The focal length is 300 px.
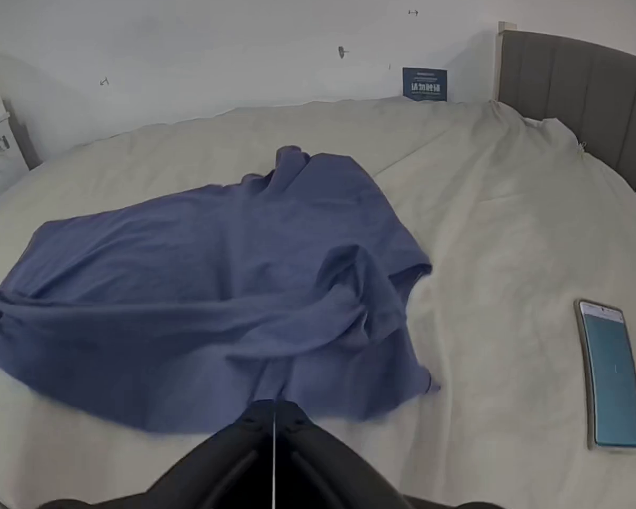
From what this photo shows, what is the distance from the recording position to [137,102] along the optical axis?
100.1 cm

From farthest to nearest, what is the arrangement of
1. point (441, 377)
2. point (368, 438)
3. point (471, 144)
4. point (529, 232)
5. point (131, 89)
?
1. point (131, 89)
2. point (471, 144)
3. point (529, 232)
4. point (441, 377)
5. point (368, 438)

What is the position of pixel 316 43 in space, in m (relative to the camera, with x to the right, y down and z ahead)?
(0.018, -0.749, 0.908)

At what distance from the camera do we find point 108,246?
356 mm

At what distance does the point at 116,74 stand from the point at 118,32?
18.5cm

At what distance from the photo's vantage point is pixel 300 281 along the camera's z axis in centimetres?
28.9

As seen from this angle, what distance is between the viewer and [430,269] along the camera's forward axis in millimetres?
287

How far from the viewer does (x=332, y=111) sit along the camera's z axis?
817 mm

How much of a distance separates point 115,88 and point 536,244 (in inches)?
57.06

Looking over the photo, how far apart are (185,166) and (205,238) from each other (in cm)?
30.2

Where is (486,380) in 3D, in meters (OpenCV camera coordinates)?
(0.139, 0.097, 0.207)

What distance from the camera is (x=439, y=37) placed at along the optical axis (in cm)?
86.6

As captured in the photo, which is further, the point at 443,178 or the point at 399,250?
the point at 443,178

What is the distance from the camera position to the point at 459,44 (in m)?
0.87

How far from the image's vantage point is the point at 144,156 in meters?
0.68

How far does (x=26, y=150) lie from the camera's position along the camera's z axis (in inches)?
39.91

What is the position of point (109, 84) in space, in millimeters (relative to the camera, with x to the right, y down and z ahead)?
(-848, -745, 933)

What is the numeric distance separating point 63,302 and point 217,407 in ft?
0.85

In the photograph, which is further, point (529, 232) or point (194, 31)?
point (194, 31)

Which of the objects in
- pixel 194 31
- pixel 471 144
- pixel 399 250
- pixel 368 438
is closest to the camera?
pixel 368 438

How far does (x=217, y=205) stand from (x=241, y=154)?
225 mm

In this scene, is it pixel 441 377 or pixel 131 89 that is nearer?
pixel 441 377

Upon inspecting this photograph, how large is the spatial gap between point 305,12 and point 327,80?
0.27 metres
